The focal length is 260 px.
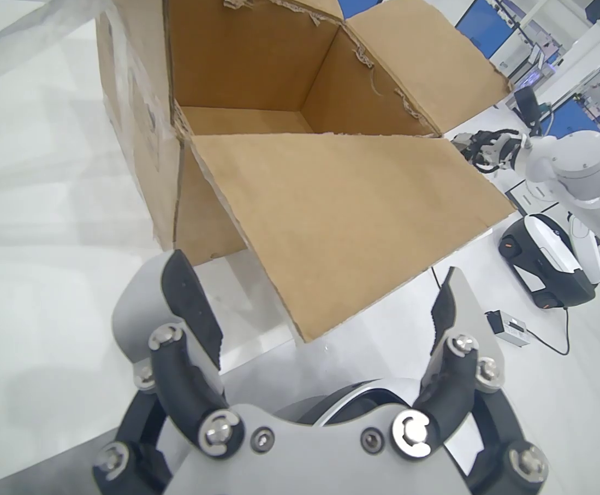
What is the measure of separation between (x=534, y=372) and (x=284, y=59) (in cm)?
195.1

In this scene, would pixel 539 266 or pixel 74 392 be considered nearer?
pixel 74 392

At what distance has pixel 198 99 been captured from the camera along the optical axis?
37.9cm

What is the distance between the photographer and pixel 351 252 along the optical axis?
13.5 cm

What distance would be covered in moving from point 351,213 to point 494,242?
7.593ft

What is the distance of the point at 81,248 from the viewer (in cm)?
24.1

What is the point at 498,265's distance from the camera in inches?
69.12

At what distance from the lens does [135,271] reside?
250 mm

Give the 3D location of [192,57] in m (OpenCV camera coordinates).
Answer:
(-0.134, -0.236, 0.330)

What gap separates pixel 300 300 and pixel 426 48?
1.296 feet

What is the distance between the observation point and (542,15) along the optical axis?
450.1 cm

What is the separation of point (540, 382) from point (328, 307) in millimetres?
1967

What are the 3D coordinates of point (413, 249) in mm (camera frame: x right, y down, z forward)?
(69, 1, 155)

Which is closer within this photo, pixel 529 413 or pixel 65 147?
pixel 65 147

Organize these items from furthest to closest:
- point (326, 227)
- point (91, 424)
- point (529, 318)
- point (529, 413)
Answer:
1. point (529, 318)
2. point (529, 413)
3. point (91, 424)
4. point (326, 227)

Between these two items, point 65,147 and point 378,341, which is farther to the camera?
point 378,341

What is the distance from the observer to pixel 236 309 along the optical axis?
0.269 meters

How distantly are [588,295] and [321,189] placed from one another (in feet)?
7.617

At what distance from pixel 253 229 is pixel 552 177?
1.648 ft

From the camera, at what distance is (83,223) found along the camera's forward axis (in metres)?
0.252

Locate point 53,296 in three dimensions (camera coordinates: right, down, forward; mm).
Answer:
(-202, 40, 215)

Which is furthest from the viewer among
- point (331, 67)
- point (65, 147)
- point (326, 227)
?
point (331, 67)

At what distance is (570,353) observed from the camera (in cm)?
156.3
